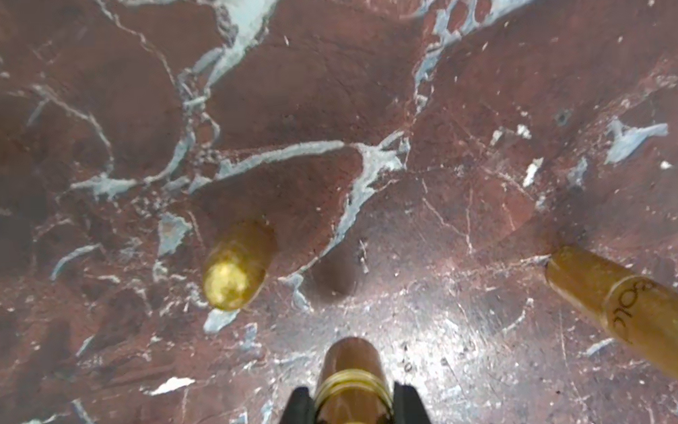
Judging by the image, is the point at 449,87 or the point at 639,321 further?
the point at 449,87

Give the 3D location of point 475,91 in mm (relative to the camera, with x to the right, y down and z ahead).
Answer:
(48, -40, 153)

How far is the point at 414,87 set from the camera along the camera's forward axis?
0.151 meters

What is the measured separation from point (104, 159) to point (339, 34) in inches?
3.40

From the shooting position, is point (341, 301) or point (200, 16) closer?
point (200, 16)

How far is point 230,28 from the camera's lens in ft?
0.472

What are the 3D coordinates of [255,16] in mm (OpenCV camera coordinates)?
(-27, -61, 144)

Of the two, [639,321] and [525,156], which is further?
[525,156]

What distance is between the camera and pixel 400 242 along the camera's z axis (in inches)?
6.36

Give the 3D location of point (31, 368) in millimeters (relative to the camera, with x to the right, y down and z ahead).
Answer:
(-102, 47, 162)

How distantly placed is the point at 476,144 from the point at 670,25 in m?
0.082

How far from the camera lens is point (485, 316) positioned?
16.9cm

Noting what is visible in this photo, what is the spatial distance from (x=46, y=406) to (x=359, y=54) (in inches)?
6.02

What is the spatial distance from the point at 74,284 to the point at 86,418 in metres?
0.044

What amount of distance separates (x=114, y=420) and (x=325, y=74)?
0.132 metres

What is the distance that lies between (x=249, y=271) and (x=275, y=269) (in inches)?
1.38

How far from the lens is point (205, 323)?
16.3 cm

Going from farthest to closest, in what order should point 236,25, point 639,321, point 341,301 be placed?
point 341,301, point 236,25, point 639,321

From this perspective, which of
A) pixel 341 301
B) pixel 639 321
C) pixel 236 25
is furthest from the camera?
pixel 341 301

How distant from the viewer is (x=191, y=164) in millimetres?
152

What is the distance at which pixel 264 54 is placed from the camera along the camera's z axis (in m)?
0.146

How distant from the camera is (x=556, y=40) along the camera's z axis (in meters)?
0.151

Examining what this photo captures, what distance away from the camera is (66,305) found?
0.158 metres
